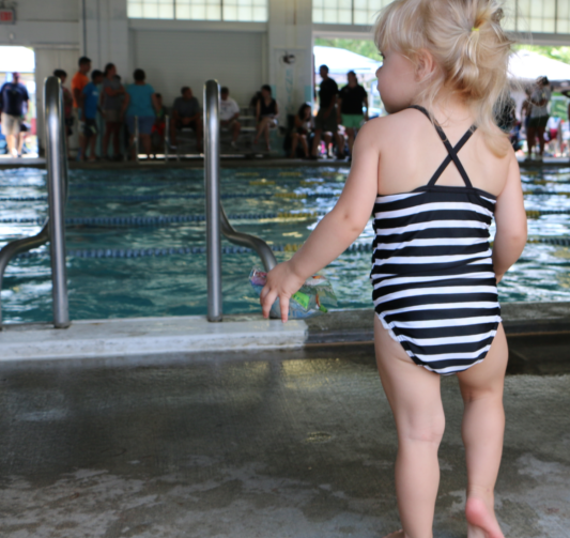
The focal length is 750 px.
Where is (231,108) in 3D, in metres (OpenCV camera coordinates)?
(-1.12, -3.36, 15.73)

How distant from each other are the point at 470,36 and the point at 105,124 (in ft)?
46.2

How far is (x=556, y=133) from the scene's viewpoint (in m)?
21.3

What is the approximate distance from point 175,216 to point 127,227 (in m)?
0.45

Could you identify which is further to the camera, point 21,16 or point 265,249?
point 21,16

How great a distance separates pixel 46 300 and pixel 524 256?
131 inches

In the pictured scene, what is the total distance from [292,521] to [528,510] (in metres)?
0.50

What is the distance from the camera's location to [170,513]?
156 centimetres

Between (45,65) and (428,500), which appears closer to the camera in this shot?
(428,500)

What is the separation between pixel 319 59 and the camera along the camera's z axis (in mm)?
18536

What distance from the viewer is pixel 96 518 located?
1.55 metres

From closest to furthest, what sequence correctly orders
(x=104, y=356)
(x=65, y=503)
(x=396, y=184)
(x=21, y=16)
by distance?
(x=396, y=184) < (x=65, y=503) < (x=104, y=356) < (x=21, y=16)

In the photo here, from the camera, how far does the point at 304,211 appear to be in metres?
7.83

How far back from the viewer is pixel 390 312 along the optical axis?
4.56 ft

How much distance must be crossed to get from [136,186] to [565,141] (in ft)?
49.8

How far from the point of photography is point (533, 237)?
6.11 metres

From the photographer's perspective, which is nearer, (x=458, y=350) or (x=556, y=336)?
(x=458, y=350)

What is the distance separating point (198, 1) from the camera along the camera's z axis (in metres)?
16.9

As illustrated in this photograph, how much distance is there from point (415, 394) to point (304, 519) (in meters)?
0.38

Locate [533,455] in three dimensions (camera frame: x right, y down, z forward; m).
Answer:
(0.61, 0.46, 1.84)

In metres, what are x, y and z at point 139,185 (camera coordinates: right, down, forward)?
(-2.07, -1.19, 10.68)

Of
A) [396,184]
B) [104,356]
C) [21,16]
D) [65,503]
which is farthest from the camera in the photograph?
[21,16]

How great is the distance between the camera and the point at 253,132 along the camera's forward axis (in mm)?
16618
